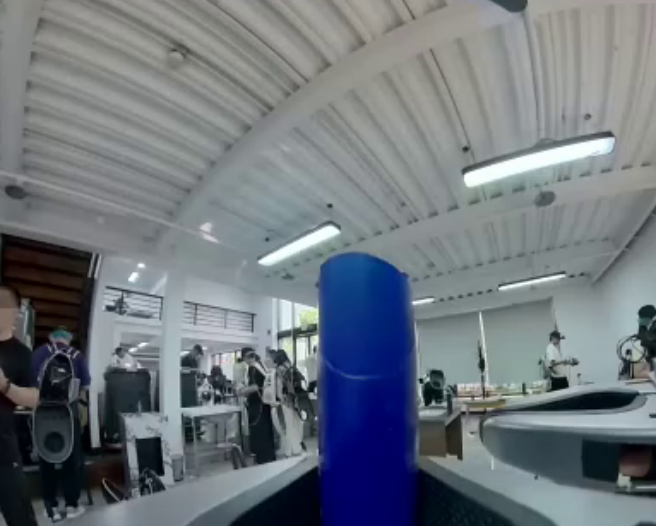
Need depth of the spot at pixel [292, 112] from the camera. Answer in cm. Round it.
169 cm
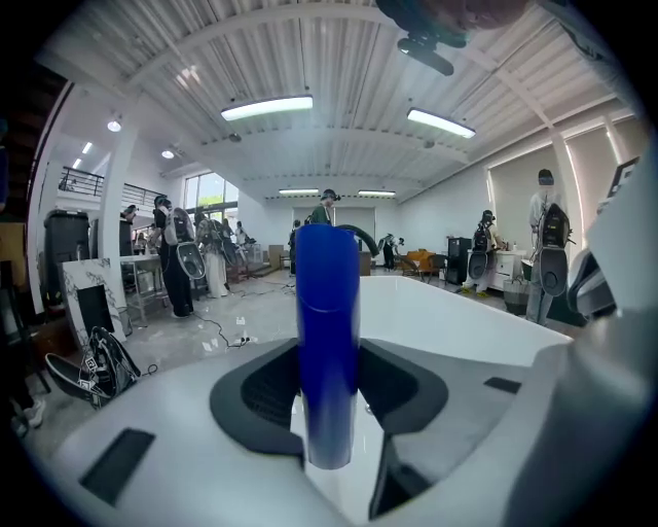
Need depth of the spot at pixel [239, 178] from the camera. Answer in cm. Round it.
379 cm
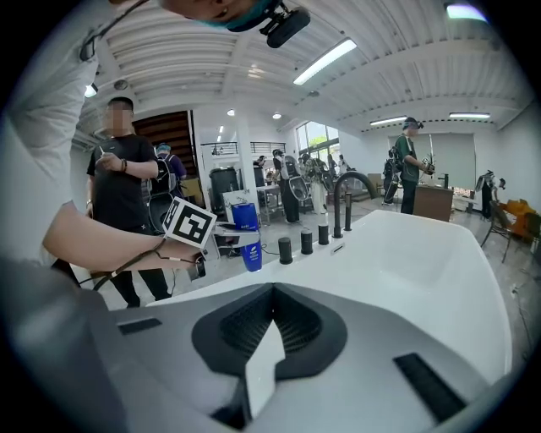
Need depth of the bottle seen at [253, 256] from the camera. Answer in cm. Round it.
32 cm
